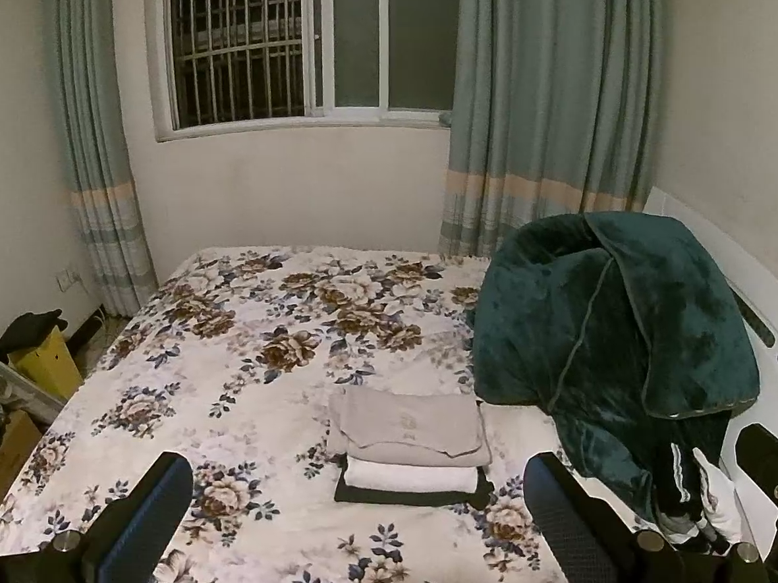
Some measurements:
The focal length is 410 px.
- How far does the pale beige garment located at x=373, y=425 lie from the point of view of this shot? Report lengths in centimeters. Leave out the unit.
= 73.4
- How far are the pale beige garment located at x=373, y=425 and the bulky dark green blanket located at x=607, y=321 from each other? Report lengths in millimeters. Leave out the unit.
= 602
